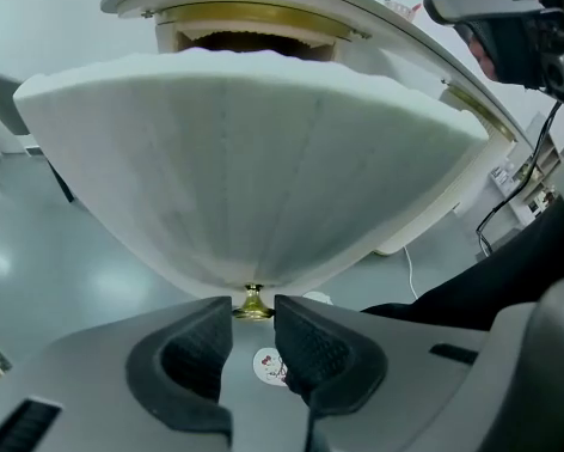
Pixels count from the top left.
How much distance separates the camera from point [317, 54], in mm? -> The distance between the lens and point [317, 54] is 227 mm.
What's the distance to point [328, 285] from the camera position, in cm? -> From the lens, point [328, 285] is about 72.9 cm away.
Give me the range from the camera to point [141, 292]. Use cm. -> Measured from the camera, point [141, 292] is 58.0 cm away.
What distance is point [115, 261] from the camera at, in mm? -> In camera coordinates, point [115, 261] has a depth of 600 mm.
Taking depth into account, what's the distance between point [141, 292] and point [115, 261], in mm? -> distance from point [141, 292] to point [115, 261] is roughly 208 mm
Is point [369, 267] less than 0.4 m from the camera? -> no
